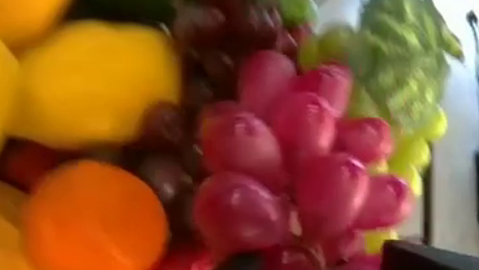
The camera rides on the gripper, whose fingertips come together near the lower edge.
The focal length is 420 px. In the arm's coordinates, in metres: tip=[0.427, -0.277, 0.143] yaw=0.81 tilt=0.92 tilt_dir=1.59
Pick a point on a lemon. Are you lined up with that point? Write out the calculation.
Lemon: at (100, 72)
Going straight down, the gripper lands at: (324, 258)
Offset right in the image: about -0.040 m
Offset up in the image: about 0.064 m
Image right, in the arm's axes = (cos(yaw), sin(yaw)) = (cos(0.81), sin(0.81)) = (0.689, 0.724)
Image up, in the arm's axes = (-sin(yaw), cos(yaw)) = (-0.724, 0.689)
Move = offset right * image right + offset up * image up = -0.040 * (0.689, 0.724) + 0.064 * (-0.724, 0.689) = (-0.074, 0.015) m
Goal = tip + move = (0.427, -0.277) + (-0.074, 0.015) = (0.353, -0.262) m
Length of the move = sqrt((-0.074)^2 + 0.015^2) = 0.076 m
Lined up (within 0.02 m)? 0.076 >= 0.02, so no
